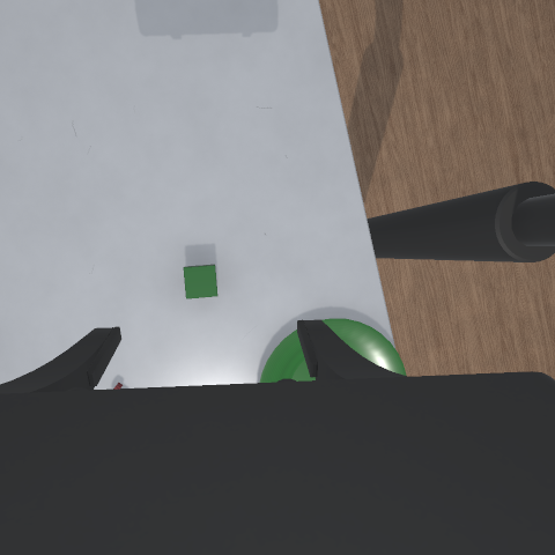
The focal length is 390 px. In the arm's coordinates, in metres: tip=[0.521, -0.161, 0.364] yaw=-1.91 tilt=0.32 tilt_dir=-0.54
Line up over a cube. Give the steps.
Cube: at (200, 281)
Where the gripper would land: (213, 276)
Error right in the picture ≈ -0.013 m
Error up in the picture ≈ -0.005 m
Picture right, in the arm's axes = (cos(yaw), sin(yaw)) = (cos(-1.91), sin(-1.91)) = (-0.333, -0.943)
Picture up, in the arm's axes = (-sin(yaw), cos(yaw)) = (0.943, -0.333)
Move = error right × picture right + error up × picture up = -0.013 × (-0.333, -0.943) + (-0.005) × (0.943, -0.333) = (0.000, 0.014) m
Goal = tip + move = (0.521, -0.161) + (0.000, 0.014) = (0.521, -0.147) m
Length of the move = √(0.000² + 0.014²) = 0.014 m
Lined up to begin with (within 0.02 m)? 0.014 < 0.02, so yes
